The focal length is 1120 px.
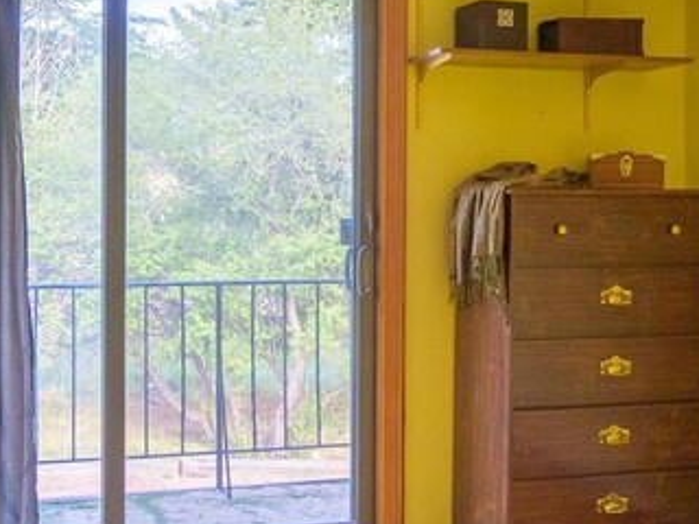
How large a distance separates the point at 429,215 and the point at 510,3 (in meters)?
0.72

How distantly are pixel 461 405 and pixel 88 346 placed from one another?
123 cm

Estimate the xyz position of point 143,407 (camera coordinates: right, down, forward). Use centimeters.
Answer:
(-65, 46, 357)

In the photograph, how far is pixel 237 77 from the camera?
354 cm

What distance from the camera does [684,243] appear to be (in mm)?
3387

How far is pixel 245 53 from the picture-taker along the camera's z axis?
3.54 meters

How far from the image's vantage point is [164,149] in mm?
3476

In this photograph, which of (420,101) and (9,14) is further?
(420,101)

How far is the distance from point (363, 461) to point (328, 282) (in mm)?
597

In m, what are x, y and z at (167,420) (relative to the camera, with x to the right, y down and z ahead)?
(-0.59, 0.51, 3.63)

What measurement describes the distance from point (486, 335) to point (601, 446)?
18.8 inches

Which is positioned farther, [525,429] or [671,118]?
[671,118]

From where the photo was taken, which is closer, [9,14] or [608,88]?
[9,14]

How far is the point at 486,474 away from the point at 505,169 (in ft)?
3.16

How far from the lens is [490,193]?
10.8 feet

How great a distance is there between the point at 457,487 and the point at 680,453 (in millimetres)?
721

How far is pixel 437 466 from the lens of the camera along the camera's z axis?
12.1ft

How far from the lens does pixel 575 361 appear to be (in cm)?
331

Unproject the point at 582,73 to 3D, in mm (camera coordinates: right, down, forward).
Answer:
(793, -644, 3806)

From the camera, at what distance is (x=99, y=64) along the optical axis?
3431 millimetres

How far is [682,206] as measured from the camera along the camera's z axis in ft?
11.1
